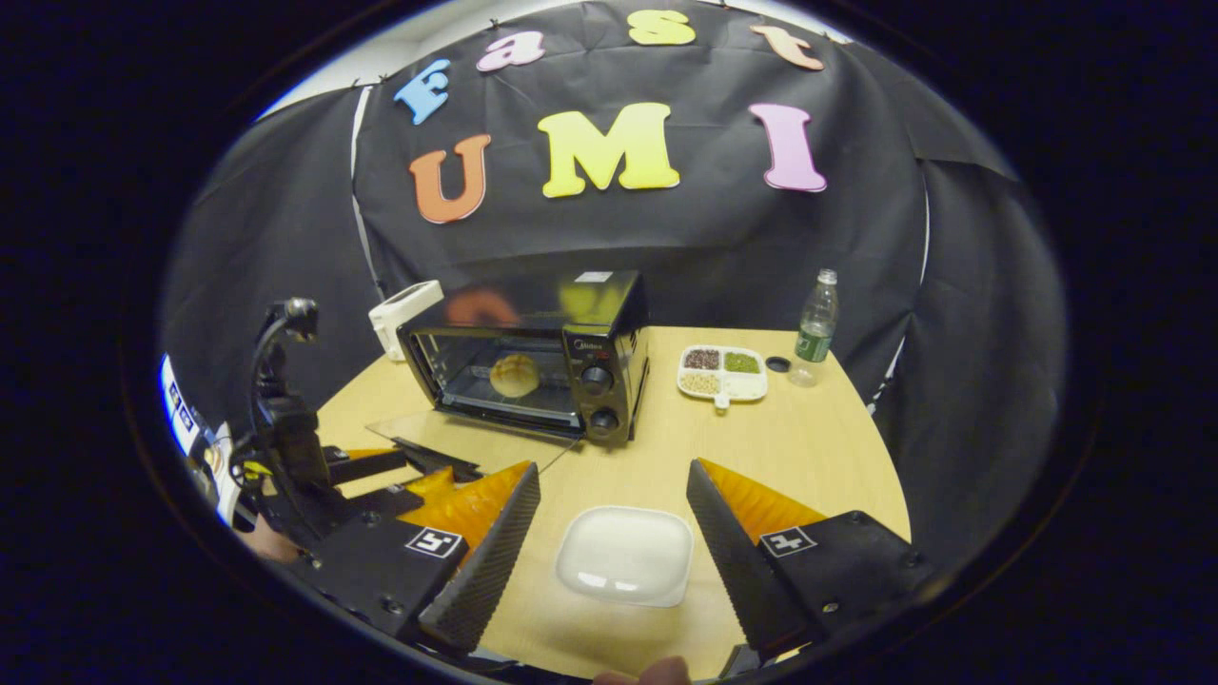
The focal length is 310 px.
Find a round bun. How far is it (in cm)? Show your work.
Position in the image: (514, 374)
Edges: (490, 376), (539, 376)
Size in pixels = 539 - 490 = 49 px
True size ≈ 7.6 cm
Depth = focal length × true size / size in pixels = 310 × 7.6 / 49 = 48.1 cm
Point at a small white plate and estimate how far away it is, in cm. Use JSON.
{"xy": [628, 545], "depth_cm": 26.4}
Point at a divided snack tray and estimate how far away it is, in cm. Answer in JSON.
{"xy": [717, 383], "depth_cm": 46.6}
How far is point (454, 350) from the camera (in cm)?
48.6
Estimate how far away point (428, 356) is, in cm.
42.5
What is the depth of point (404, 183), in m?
0.689
